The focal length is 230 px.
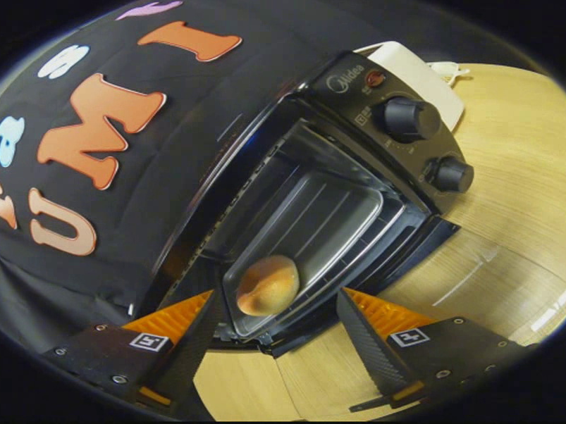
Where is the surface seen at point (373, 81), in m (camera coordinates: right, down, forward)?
(0.056, -0.092, 0.111)

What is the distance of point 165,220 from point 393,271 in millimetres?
665

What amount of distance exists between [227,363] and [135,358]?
45.4 cm

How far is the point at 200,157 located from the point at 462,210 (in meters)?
0.616

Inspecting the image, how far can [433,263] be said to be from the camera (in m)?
0.191

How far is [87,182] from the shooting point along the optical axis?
1.773 ft

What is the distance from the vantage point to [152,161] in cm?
57.5

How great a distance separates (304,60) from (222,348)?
0.775 m

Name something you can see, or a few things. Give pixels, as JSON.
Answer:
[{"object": "tray", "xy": [313, 235]}, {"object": "food", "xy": [268, 284]}, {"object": "wooden table", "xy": [524, 184]}, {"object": "toaster oven", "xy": [313, 184]}]

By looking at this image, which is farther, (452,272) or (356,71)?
(452,272)

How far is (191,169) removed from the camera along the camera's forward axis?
24.18 inches

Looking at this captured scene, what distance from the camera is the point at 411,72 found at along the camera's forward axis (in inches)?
7.54

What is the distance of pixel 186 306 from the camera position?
0.122 meters

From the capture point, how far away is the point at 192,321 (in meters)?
0.105

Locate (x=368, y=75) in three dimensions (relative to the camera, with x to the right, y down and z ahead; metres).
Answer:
(0.053, -0.095, 0.109)

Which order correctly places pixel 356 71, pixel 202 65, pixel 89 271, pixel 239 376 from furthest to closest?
pixel 89 271
pixel 202 65
pixel 239 376
pixel 356 71

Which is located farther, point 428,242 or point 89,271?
point 89,271

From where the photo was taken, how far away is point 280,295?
0.216 metres
